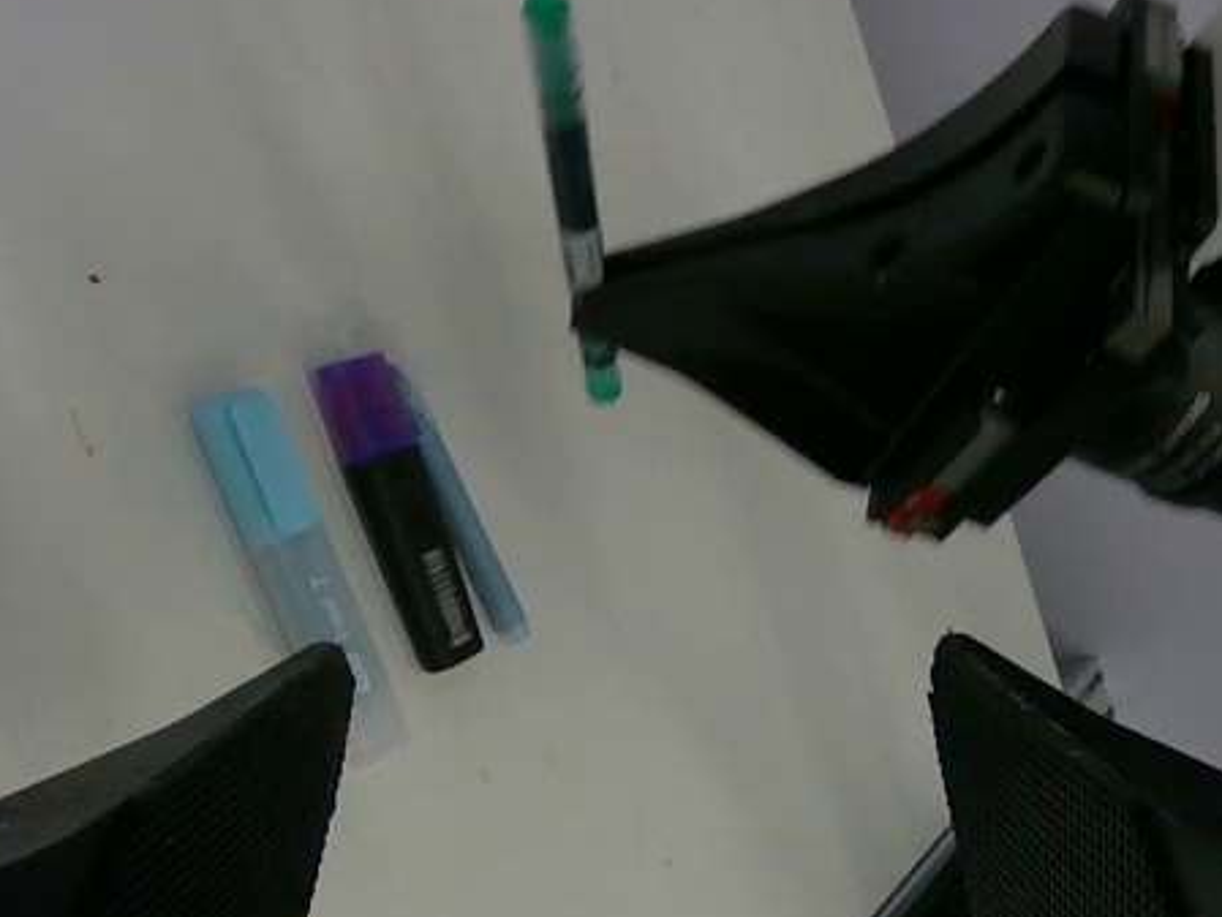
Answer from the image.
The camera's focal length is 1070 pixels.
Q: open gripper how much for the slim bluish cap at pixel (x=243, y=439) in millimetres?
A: 24 mm
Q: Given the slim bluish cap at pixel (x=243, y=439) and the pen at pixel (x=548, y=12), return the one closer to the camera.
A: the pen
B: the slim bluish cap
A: A
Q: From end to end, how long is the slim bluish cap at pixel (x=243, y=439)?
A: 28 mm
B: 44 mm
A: B
